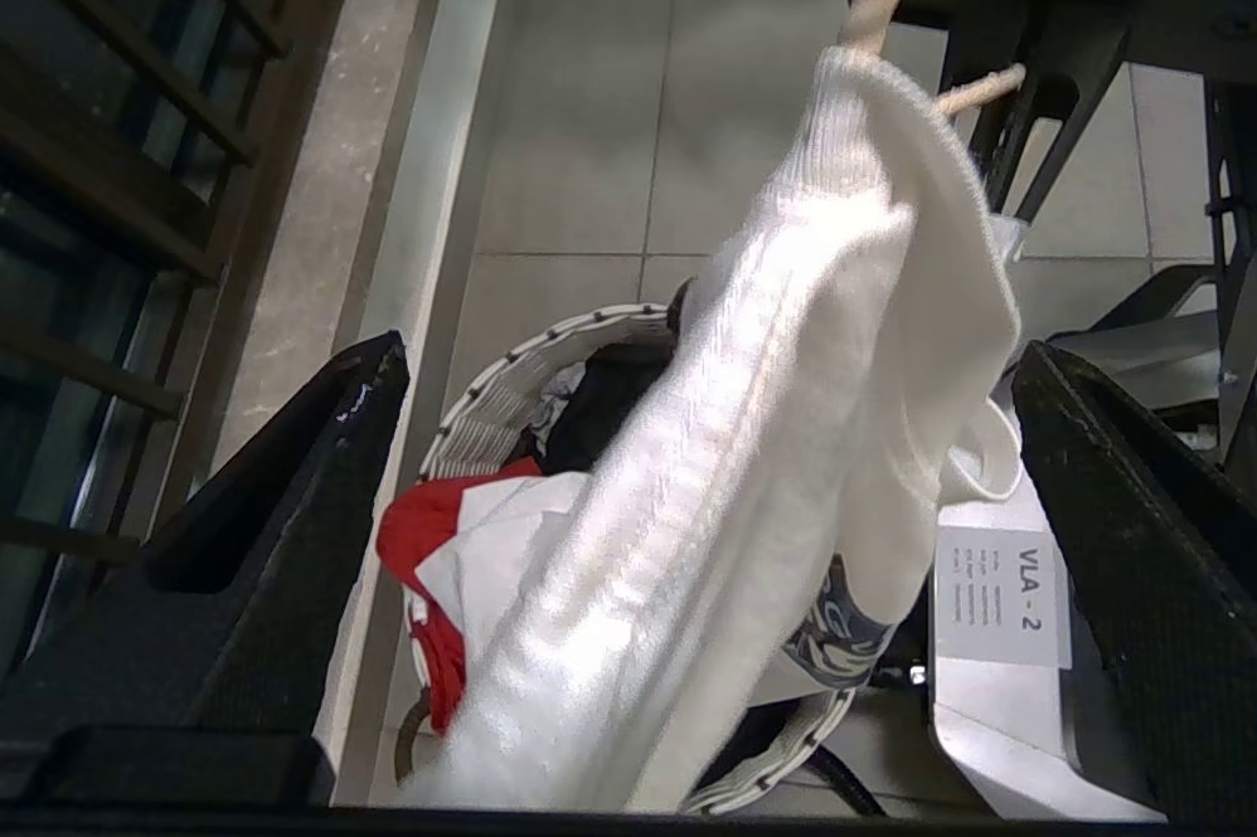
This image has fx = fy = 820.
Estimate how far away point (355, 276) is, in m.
0.79
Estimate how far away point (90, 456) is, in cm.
68.2
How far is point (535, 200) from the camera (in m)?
1.10
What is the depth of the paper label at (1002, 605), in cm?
61.2
